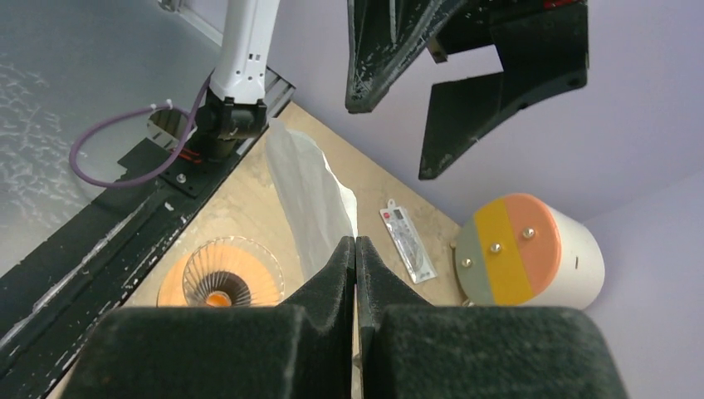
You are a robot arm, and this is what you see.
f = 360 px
**the depth at the surface at (591, 131) (cm)? Use a full sentence.**
From the lens, the surface at (591, 131) is about 72 centimeters away.

**Distance from the surface at (591, 131) to the surface at (255, 154) (cm)? Use a full sentence.**
A straight line from the surface at (255, 154) to the surface at (591, 131) would be 67 centimeters long.

**How far is the surface at (652, 26) from where the picture was taken (cm)? Use a full sentence.**
From the viewpoint of this photo, the surface at (652, 26) is 58 centimeters away.

**For this image, determine the depth of the surface at (255, 154). Use cm. Use a full sentence.**
In this image, the depth of the surface at (255, 154) is roughly 68 centimeters.

**The surface at (79, 263): less than 100 centimeters from camera? Write 1 for yes and 0 for no.**
1

**What's the depth to the surface at (686, 264) (cm)? Use a full sentence.**
From where the picture was taken, the surface at (686, 264) is about 64 centimeters away.

**How far is the surface at (437, 295) from me, looking through this camera (cm)? Use a full sentence.**
Looking through the camera, the surface at (437, 295) is about 76 centimeters away.

**what depth is the surface at (115, 241) at
Use cm. Use a full sentence.**
Seen from the camera, the surface at (115, 241) lies at a depth of 47 centimeters.

